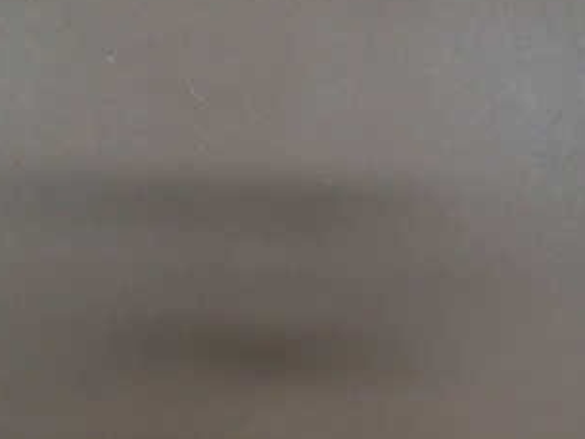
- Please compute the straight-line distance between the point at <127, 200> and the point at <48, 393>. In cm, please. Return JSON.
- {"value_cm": 14.3}
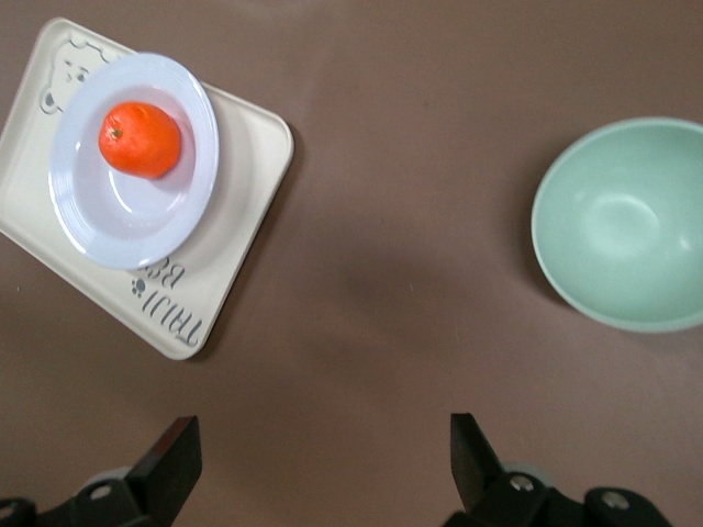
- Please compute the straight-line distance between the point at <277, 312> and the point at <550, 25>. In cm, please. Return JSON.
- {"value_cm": 34.0}
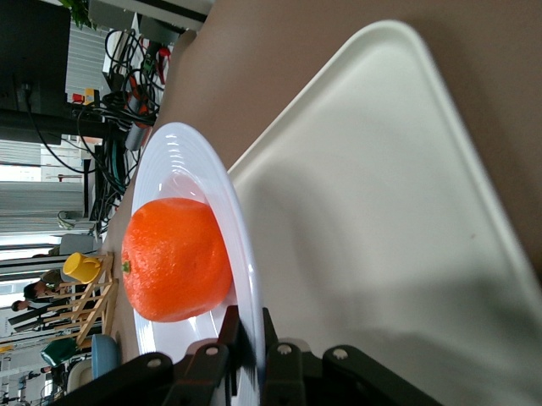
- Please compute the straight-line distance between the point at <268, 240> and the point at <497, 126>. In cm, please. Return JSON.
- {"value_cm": 17.1}
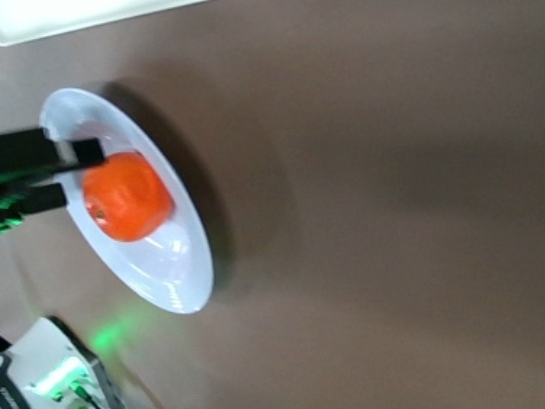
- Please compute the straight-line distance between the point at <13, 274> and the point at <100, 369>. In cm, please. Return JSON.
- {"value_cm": 25.1}
